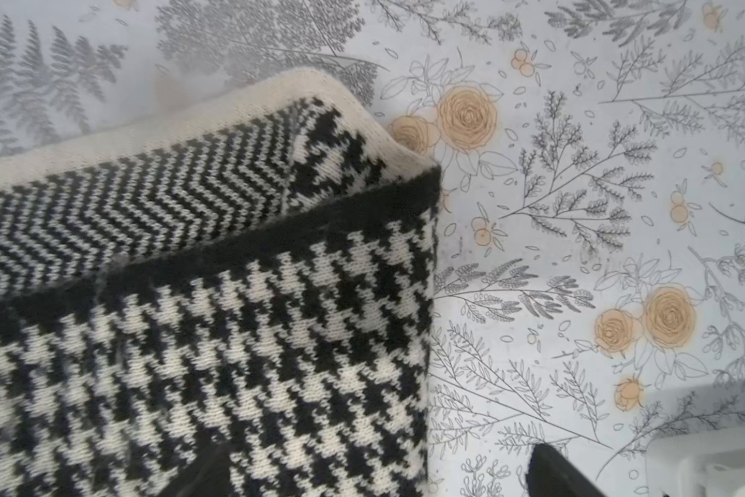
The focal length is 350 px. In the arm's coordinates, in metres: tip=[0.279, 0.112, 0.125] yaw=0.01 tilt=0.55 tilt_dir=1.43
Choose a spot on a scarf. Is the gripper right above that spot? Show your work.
Scarf: pixel (158, 289)
Where the gripper would land: (366, 390)
Offset right in the picture ≈ -0.108 m
Offset up in the picture ≈ 0.044 m
Picture right, in the arm's axes = (cos(yaw), sin(yaw)) = (cos(0.01), sin(0.01)) = (1.000, 0.010)
Picture up, in the arm's axes = (-sin(yaw), cos(yaw)) = (-0.010, 1.000)
Move = offset right × picture right + offset up × picture up = -0.108 × (1.000, 0.010) + 0.044 × (-0.010, 1.000) = (-0.108, 0.043) m
Target = tip + move = (0.279, 0.112) + (-0.108, 0.043) = (0.171, 0.155) m
Length of the move = √((-0.108)² + 0.043²) = 0.116 m
Lined up (within 0.02 m)? 0.116 ≥ 0.02, so no
